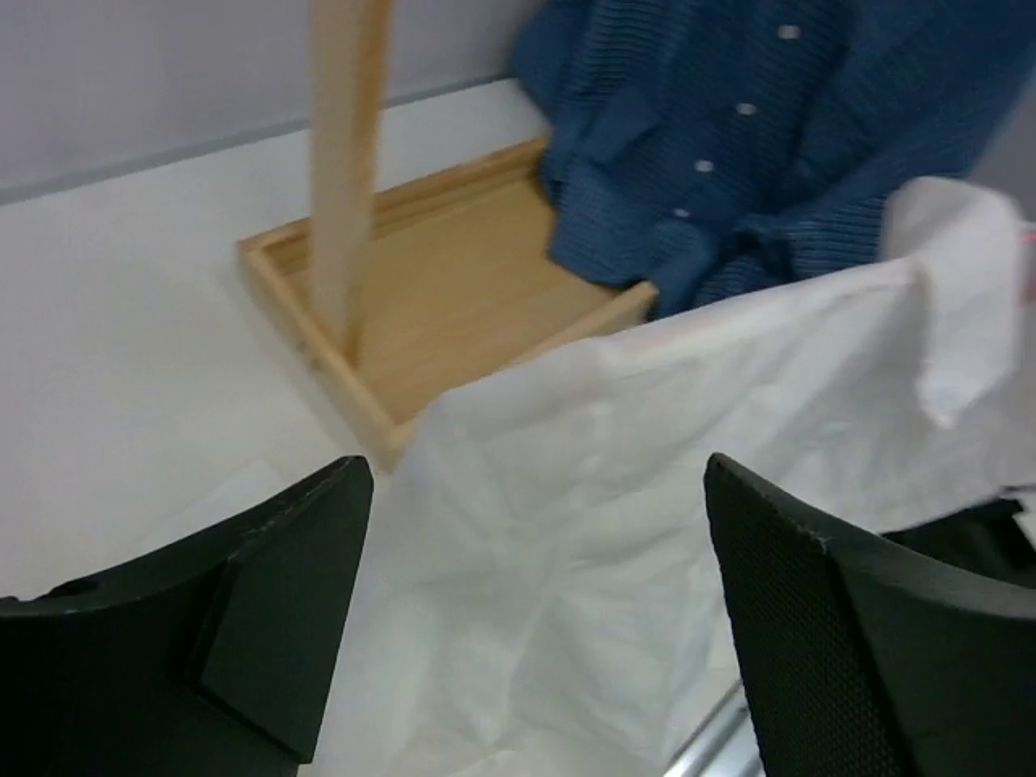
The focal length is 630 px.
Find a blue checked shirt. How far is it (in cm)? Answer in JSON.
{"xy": [761, 130], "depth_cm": 69.2}
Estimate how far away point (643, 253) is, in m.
0.685
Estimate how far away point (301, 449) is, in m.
0.510
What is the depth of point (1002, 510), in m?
0.459
